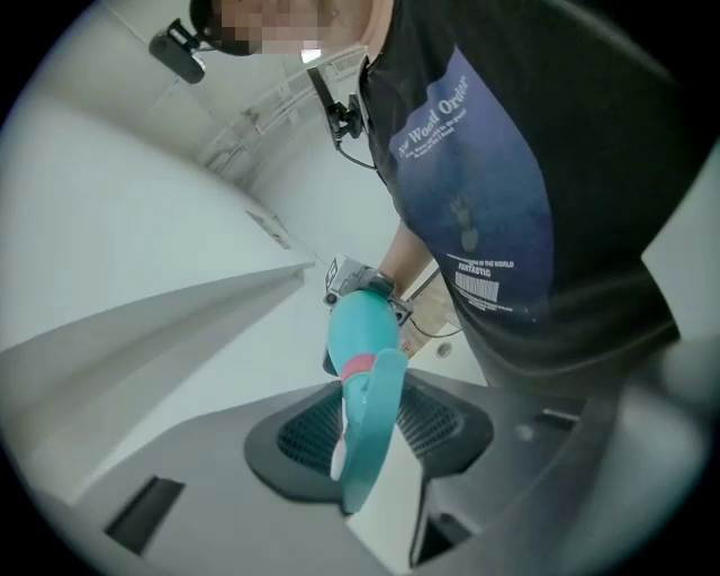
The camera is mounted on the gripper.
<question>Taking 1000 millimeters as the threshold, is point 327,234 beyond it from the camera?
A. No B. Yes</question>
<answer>B.</answer>
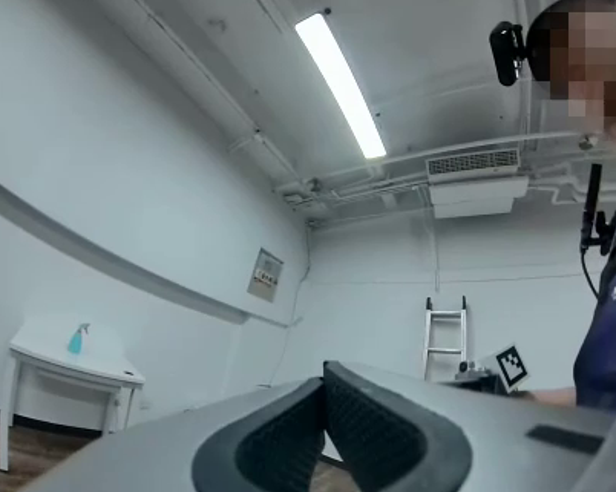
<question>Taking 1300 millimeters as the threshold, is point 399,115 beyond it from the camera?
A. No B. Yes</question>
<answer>B.</answer>
